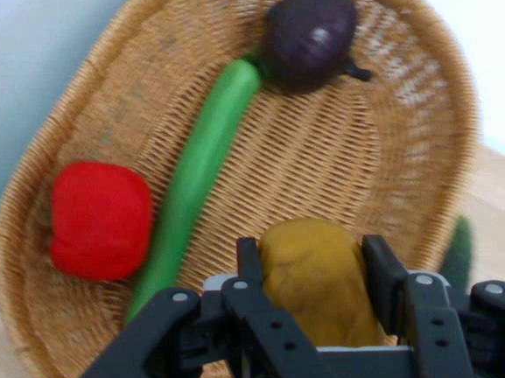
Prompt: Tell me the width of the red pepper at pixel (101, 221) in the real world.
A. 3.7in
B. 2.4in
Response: B. 2.4in

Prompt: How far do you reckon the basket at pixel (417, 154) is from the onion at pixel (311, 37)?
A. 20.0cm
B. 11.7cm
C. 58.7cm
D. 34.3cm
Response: B. 11.7cm

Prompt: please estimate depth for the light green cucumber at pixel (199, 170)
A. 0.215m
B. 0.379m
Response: B. 0.379m

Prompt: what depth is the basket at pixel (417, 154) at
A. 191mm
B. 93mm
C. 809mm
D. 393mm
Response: D. 393mm

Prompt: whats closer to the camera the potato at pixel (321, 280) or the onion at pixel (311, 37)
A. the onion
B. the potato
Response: B. the potato

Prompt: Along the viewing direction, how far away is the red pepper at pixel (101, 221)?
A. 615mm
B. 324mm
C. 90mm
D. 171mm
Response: B. 324mm

